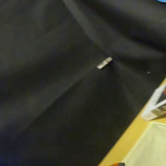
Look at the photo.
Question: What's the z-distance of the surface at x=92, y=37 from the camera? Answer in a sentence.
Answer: The surface at x=92, y=37 appears at a camera distance of 123.6 centimeters.

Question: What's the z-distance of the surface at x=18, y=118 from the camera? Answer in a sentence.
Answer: The surface at x=18, y=118 appears at a camera distance of 104.2 centimeters.

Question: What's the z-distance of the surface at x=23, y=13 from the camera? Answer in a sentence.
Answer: The surface at x=23, y=13 appears at a camera distance of 118.4 centimeters.

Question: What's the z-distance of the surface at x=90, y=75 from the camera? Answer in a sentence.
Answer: The surface at x=90, y=75 appears at a camera distance of 119.2 centimeters.

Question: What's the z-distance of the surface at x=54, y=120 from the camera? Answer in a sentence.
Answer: The surface at x=54, y=120 appears at a camera distance of 108.5 centimeters.

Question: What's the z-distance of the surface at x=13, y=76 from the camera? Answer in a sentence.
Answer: The surface at x=13, y=76 appears at a camera distance of 109.0 centimeters.

